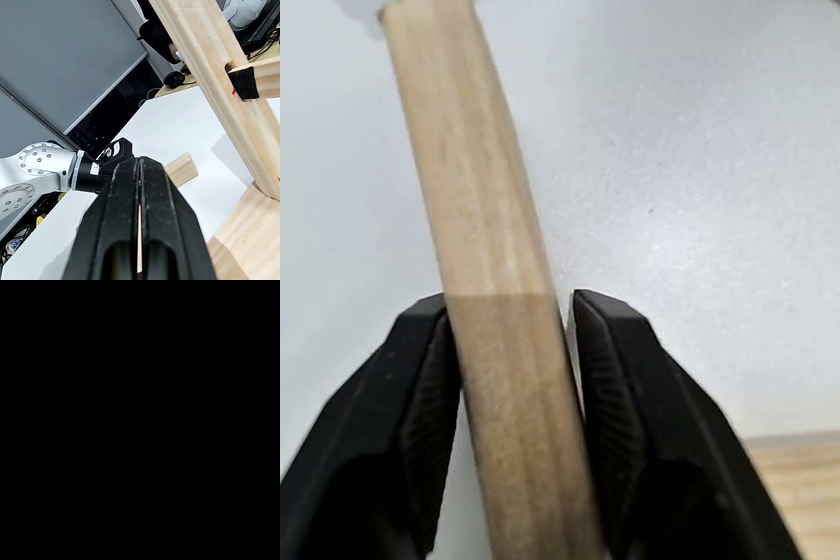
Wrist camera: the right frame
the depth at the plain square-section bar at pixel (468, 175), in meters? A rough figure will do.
0.07 meters.
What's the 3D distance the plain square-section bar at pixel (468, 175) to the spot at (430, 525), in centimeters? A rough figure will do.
7 centimeters.
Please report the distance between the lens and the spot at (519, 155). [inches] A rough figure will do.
3 inches.
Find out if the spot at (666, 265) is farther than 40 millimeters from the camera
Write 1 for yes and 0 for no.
1
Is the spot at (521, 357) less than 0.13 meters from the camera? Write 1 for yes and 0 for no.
1
